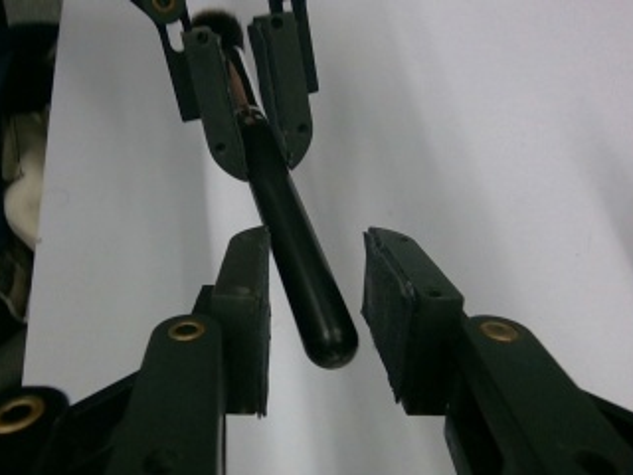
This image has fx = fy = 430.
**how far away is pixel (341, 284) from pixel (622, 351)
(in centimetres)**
11.4 centimetres

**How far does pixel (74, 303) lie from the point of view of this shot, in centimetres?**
Approximately 17.4 centimetres.

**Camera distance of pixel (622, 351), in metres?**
It's 0.180 metres away.

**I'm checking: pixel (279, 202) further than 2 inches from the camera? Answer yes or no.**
yes

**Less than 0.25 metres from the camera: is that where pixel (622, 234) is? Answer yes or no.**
yes

